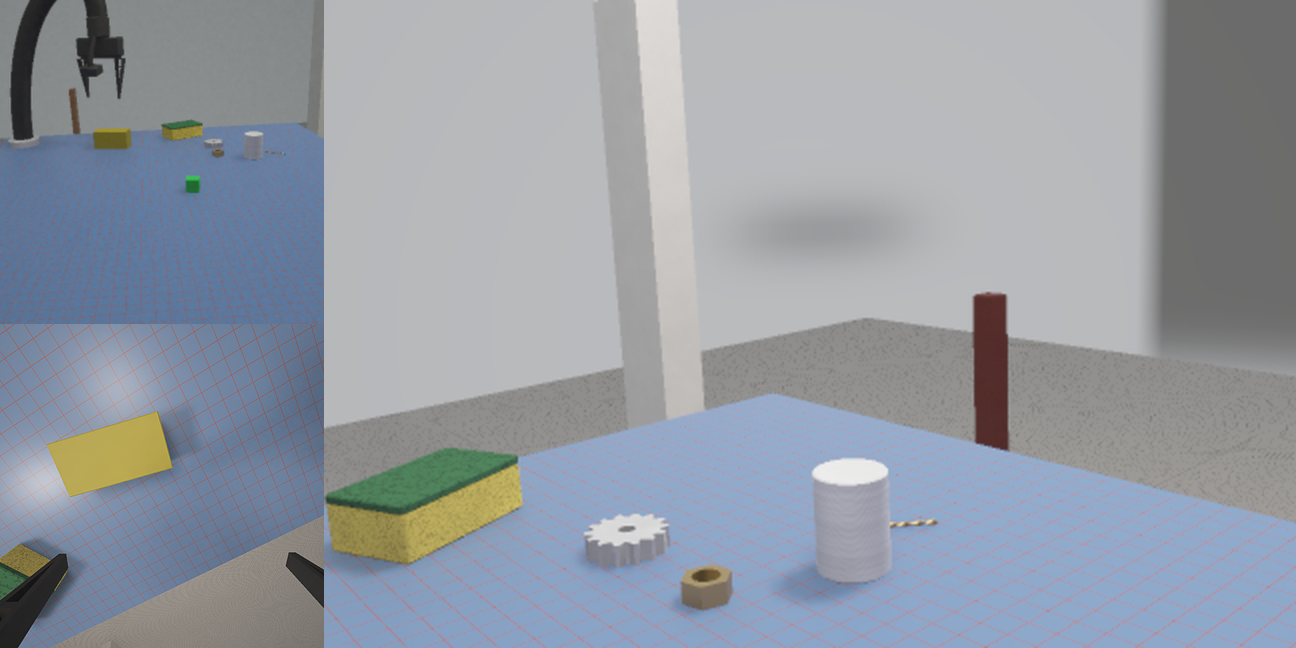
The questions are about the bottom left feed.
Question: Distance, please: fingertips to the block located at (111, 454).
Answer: 0.102 meters from the fingertips.

